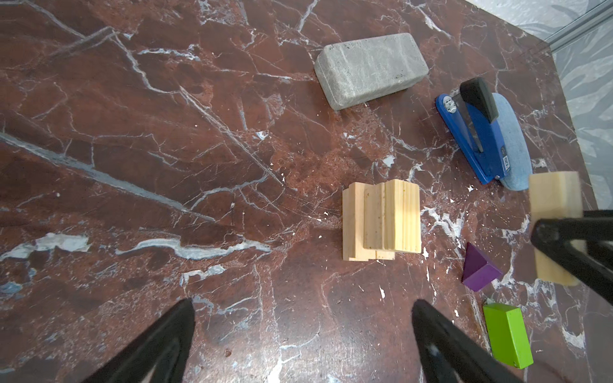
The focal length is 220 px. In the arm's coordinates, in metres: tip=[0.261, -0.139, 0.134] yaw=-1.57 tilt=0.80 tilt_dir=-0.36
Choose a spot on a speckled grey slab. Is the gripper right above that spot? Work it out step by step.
Speckled grey slab: pixel (369, 69)
Spot straight below the gripper: (258, 281)
Offset right in the picture ≈ 0.119 m
Offset up in the picture ≈ 0.232 m
Picture right, in the arm's axes = (cos(yaw), sin(yaw)) = (cos(-1.57), sin(-1.57)) = (0.001, -1.000)
Picture up, in the arm's axes = (-sin(yaw), cos(yaw)) = (1.000, 0.001)
Move = offset right × picture right + offset up × picture up = 0.119 × (0.001, -1.000) + 0.232 × (1.000, 0.001) = (0.232, -0.119) m
New position = tip + move = (0.261, -0.139) + (0.232, -0.119) = (0.493, -0.258) m
Length of the move = √(0.232² + (-0.119)²) = 0.261 m
Lined up (within 0.02 m)? 0.261 ≥ 0.02, so no
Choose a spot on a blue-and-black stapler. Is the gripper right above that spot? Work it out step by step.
Blue-and-black stapler: pixel (477, 132)
Spot straight below the gripper: (258, 281)
Offset right in the picture ≈ 0.313 m
Offset up in the picture ≈ 0.189 m
Picture right, in the arm's axes = (cos(yaw), sin(yaw)) = (cos(-1.57), sin(-1.57)) = (0.001, -1.000)
Picture up, in the arm's axes = (-sin(yaw), cos(yaw)) = (1.000, 0.001)
Move = offset right × picture right + offset up × picture up = 0.313 × (0.001, -1.000) + 0.189 × (1.000, 0.001) = (0.189, -0.313) m
New position = tip + move = (0.261, -0.139) + (0.189, -0.313) = (0.450, -0.452) m
Length of the move = √(0.189² + (-0.313)²) = 0.366 m
Lined up (within 0.02 m)? 0.366 ≥ 0.02, so no
